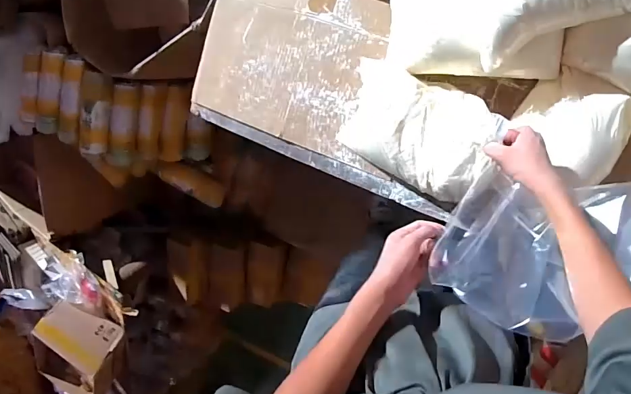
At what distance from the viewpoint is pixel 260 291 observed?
1645mm

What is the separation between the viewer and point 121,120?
104.8 cm

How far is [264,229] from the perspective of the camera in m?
1.687

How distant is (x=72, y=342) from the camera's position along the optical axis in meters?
1.043

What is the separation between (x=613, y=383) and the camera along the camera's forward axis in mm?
255

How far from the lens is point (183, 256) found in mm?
1482

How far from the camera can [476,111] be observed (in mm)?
545

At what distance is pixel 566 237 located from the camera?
0.405 meters

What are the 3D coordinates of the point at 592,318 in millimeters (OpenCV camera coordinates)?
(278, 135, 349)

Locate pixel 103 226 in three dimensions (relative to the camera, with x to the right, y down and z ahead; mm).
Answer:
(-813, 124, 1435)

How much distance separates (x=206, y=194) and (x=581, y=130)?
3.674 feet

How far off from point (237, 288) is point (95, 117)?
2.814 ft

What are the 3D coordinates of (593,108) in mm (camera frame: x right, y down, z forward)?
(413, -130, 513)

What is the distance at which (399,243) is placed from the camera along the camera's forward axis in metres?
0.516

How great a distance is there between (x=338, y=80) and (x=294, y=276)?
115.1 cm
